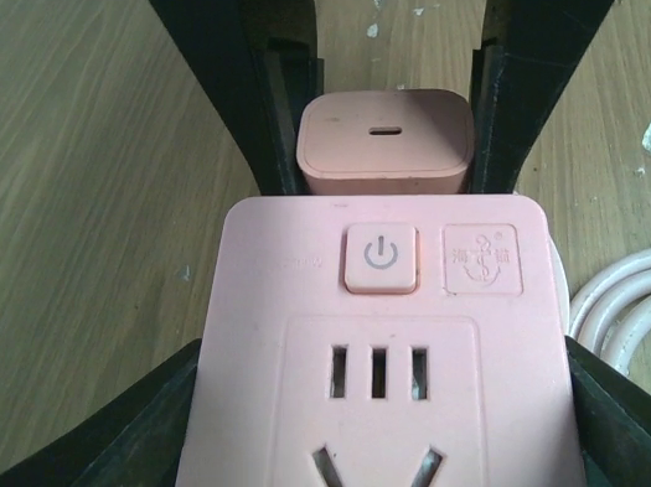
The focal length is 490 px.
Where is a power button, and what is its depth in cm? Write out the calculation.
Position in the image: (380, 248)
Edge pixels: (346, 258), (416, 258)
Apparent span = 416 − 346 = 70 px
Real span ≈ 1.2 cm
Distance from the camera = focal length × real span / apparent span = 490 × 1.2 / 70 = 8.4 cm
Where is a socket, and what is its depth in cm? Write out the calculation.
Position in the image: (341, 378)
Edge pixels: (203, 340), (563, 340)
Apparent span = 563 − 203 = 360 px
Real span ≈ 5.8 cm
Distance from the camera = focal length × real span / apparent span = 490 × 5.8 / 360 = 7.9 cm
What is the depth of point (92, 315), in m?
0.174
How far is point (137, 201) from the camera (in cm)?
19.6
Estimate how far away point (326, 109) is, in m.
0.121
